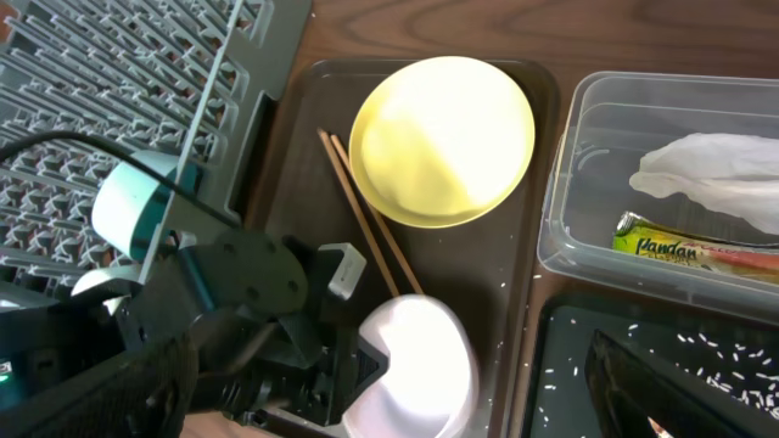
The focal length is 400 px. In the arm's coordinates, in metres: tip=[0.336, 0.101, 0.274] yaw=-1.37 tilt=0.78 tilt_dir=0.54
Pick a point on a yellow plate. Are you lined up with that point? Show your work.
Yellow plate: at (442, 139)
Going straight down, the gripper lands at: (484, 344)
Error right in the picture ≈ -0.030 m
Error up in the picture ≈ 0.204 m
Picture right, in the arm's axes = (cos(yaw), sin(yaw)) = (cos(-1.37), sin(-1.37)) = (0.199, -0.980)
Picture up, in the arm's axes = (-sin(yaw), cos(yaw)) = (0.980, 0.199)
Move = error right × picture right + error up × picture up = -0.030 × (0.199, -0.980) + 0.204 × (0.980, 0.199) = (0.194, 0.070) m
Target = tip + move = (0.336, 0.101) + (0.194, 0.070) = (0.530, 0.171) m
Distance to move = √(0.194² + 0.070²) = 0.206 m
Lined up (within 0.02 m)? 0.206 ≥ 0.02, so no
